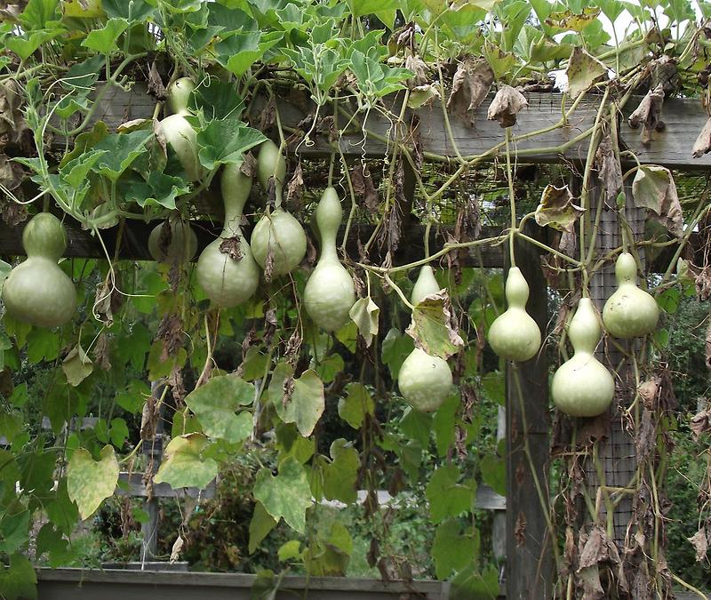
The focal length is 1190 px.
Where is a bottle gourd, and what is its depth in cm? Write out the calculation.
Location: (329, 271)
Opposite edges: (329, 188), (329, 330)
Apparent size = 330 − 188 = 142 px
Physical size ≈ 28.3 cm
Depth = focal length × physical size / apparent size = 1190 × 28.3 / 142 = 237.2 cm
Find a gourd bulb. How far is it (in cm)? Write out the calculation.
Location: (219, 262)
Opposite edges: (226, 307), (236, 164)
Apparent size = √((236 − 226)² + (307 − 164)²) = 143 px
Physical size ≈ 28.5 cm
Depth = focal length × physical size / apparent size = 1190 × 28.5 / 143 = 237.2 cm
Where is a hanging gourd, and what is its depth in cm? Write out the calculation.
Location: (422, 365)
Opposite edges: (424, 268), (424, 412)
Apparent size = 412 − 268 = 144 px
Physical size ≈ 28.2 cm
Depth = focal length × physical size / apparent size = 1190 × 28.2 / 144 = 233.0 cm
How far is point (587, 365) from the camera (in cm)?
239.2
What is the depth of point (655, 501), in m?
2.43
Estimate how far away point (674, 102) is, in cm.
255.0
